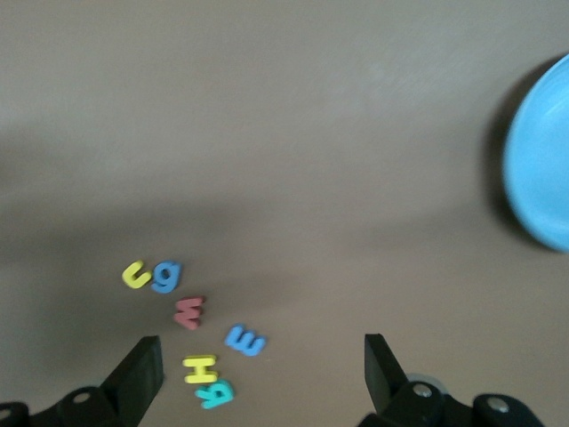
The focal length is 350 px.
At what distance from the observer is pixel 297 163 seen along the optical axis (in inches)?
13.19

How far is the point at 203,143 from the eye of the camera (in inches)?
12.99

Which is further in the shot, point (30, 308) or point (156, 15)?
point (30, 308)

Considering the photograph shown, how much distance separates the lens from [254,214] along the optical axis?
34.4 centimetres

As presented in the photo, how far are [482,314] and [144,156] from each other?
387mm

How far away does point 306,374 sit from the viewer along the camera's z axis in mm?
379

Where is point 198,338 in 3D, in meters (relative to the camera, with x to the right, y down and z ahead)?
(-0.095, 0.133, 0.369)

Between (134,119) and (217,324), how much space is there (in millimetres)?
223

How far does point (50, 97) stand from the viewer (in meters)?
0.319

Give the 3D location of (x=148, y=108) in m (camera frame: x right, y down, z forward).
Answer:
(-0.130, -0.101, 0.323)

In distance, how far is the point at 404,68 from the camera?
1.049 ft

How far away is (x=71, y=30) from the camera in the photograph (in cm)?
30.9

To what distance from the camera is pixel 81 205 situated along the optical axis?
33.9 cm

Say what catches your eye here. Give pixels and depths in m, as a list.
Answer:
- blue plate (544, 170): 0.332 m

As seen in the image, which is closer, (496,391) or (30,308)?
(30,308)

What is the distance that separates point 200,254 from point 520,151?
12.95 inches

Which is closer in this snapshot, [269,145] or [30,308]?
[269,145]

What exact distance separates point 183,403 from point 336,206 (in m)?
0.278
